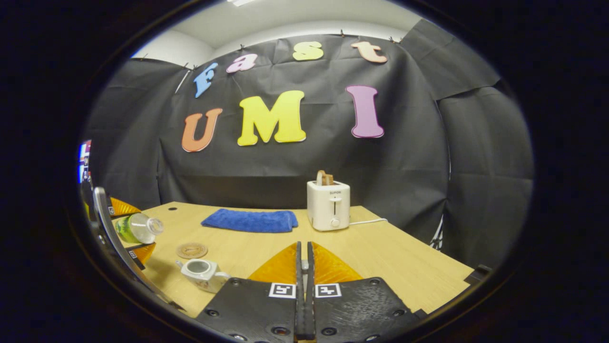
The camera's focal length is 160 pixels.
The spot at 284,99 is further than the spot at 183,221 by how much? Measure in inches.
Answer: 7.3
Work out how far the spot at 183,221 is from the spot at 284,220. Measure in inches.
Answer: 17.8
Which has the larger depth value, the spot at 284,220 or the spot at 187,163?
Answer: spot at 187,163
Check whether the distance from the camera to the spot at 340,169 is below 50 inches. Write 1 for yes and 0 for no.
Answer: 1
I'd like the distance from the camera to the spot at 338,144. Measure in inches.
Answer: 27.0
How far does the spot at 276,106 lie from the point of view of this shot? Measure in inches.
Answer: 28.1
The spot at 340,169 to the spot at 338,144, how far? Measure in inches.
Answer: 5.2
